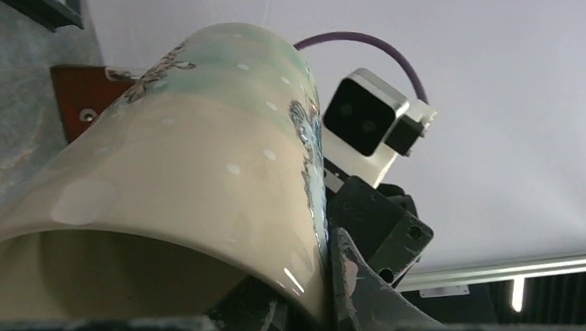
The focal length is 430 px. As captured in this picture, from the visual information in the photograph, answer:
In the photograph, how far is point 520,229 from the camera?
0.841 meters

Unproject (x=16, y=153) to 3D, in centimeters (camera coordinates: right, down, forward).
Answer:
(-29.0, -1.2, 47.2)

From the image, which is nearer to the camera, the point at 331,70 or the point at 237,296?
the point at 237,296

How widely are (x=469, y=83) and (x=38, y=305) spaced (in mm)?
750

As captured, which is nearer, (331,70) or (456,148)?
(331,70)

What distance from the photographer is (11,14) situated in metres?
0.495

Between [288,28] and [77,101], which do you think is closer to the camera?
[77,101]

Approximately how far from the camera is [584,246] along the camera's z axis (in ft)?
2.799

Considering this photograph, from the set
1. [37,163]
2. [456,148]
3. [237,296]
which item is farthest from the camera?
[456,148]

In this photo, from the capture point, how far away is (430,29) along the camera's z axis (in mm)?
713

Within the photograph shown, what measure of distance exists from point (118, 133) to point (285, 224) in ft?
0.146

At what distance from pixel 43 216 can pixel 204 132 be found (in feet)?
0.130

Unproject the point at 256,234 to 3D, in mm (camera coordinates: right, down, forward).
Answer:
(-7, 14, 90)

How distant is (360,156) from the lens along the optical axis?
28.3 centimetres

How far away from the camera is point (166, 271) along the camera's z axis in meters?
0.160

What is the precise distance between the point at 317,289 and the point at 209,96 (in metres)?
0.061

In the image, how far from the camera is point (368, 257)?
0.236 m

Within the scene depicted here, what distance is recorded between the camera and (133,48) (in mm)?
726

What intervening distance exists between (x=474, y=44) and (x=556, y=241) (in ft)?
1.467

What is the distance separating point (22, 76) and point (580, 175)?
2.994ft

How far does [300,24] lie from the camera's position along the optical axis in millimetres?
711

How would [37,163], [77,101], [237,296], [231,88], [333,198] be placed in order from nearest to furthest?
[237,296]
[231,88]
[333,198]
[37,163]
[77,101]

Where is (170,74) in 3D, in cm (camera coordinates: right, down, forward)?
(-3.7, -2.8, 13.6)
